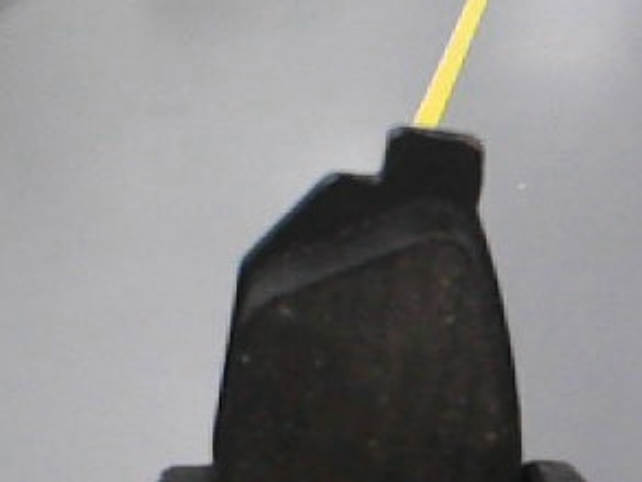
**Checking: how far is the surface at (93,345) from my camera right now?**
Roughly 6 ft

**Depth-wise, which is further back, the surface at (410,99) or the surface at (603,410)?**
The surface at (410,99)

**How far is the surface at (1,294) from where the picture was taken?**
Roughly 6 ft

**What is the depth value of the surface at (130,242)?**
Roughly 7 ft

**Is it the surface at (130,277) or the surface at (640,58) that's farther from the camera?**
The surface at (640,58)

